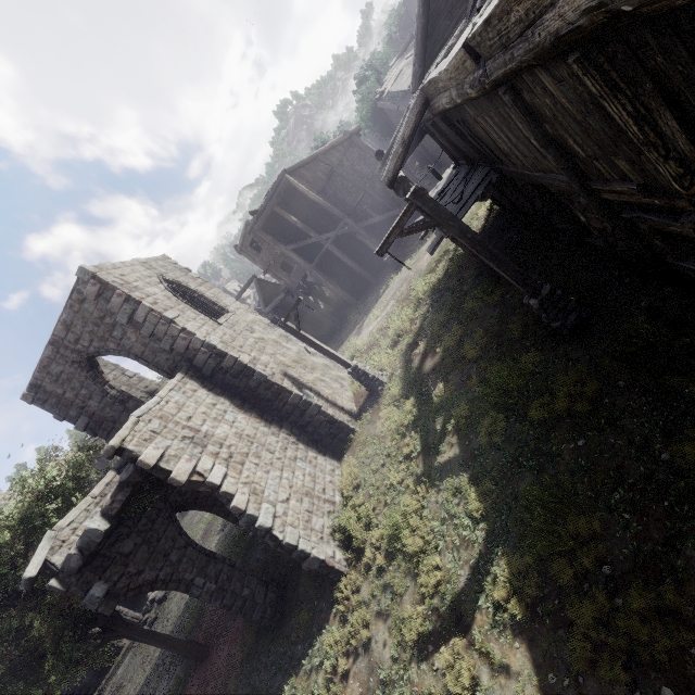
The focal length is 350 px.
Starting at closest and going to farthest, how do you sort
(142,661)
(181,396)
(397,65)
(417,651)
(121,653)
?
(417,651), (181,396), (142,661), (121,653), (397,65)

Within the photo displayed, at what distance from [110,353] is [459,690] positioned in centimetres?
1368

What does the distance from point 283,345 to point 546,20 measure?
1481cm

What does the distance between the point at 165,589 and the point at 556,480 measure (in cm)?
1039

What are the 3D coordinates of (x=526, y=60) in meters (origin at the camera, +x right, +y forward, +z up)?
(2.06, 4.01, 3.32)

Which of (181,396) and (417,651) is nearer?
(417,651)

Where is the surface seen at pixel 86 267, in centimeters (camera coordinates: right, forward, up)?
(-882, 1173, 270)

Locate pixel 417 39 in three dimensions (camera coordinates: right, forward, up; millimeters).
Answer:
(2434, 12078, 10700)

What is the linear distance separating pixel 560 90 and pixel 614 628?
6706mm

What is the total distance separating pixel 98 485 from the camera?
10641mm

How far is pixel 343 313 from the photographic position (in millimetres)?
31125

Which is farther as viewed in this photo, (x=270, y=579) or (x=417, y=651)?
(x=270, y=579)

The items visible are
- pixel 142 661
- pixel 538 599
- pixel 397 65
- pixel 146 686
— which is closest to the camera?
pixel 538 599

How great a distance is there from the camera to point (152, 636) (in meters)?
12.5

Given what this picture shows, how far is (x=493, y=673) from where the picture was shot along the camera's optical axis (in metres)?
5.30

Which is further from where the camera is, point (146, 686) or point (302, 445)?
point (146, 686)

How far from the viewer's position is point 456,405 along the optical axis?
396 inches

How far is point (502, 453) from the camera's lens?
7.69m

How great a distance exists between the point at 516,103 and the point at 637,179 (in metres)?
2.09

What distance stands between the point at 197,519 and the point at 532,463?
91.8 feet

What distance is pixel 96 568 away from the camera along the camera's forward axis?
892 cm

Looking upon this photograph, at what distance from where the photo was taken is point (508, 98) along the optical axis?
5.32 metres

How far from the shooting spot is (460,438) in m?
9.19
